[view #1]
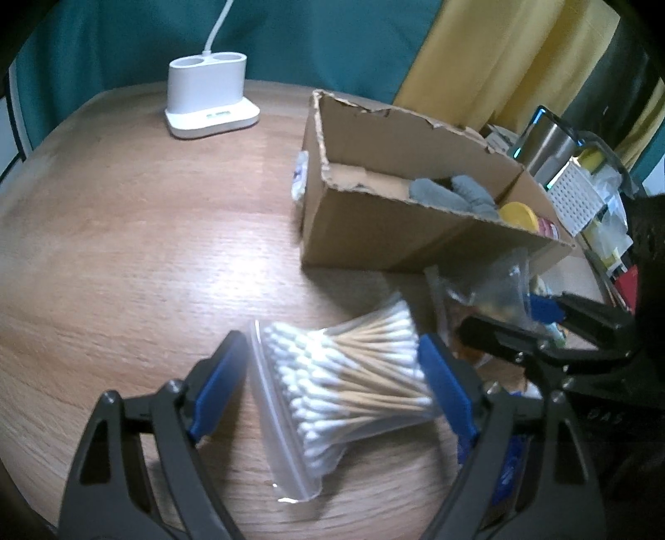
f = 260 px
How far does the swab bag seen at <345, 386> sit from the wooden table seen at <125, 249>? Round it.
0.15 meters
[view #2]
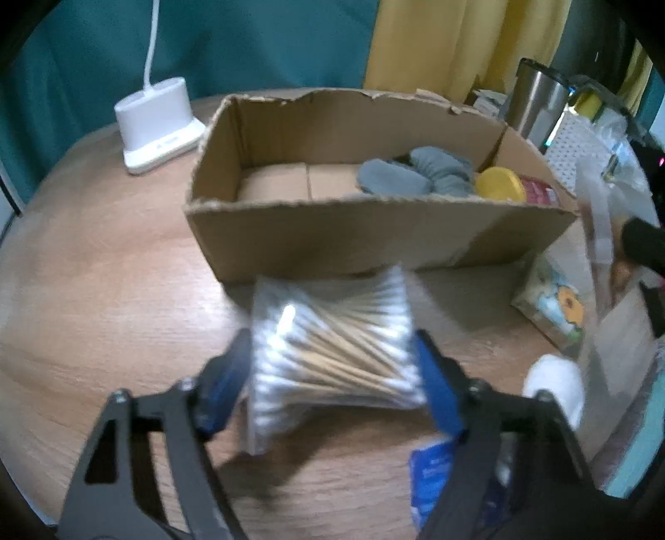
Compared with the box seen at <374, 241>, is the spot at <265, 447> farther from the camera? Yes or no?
no
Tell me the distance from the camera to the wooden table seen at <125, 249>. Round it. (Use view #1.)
0.12 meters
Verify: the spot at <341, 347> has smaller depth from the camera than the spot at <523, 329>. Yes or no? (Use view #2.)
yes
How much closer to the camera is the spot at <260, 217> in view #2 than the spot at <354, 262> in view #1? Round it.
0.06 meters
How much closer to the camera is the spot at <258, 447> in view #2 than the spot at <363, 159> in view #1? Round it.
0.13 meters
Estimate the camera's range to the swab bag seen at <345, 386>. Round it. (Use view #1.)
0.09 meters
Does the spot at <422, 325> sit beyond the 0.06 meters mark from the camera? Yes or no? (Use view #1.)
yes
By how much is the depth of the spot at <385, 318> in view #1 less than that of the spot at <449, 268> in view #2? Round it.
0.04 meters
